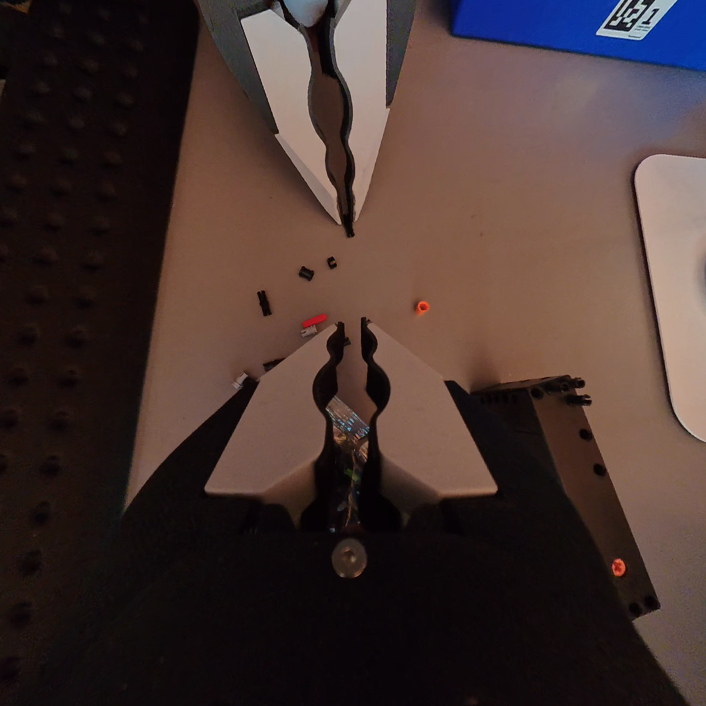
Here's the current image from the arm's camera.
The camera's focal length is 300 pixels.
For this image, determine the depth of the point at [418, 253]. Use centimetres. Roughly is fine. About 21 cm from the camera.
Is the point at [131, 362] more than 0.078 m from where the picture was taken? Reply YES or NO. YES.
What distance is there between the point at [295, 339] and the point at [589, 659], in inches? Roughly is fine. I get 7 in.
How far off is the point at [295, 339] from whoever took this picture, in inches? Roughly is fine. The point at [295, 339] sits about 8 in away.
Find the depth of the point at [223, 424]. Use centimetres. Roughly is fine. It's 8 cm away.
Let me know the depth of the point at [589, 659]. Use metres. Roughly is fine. The point at [589, 659] sits about 0.04 m away.
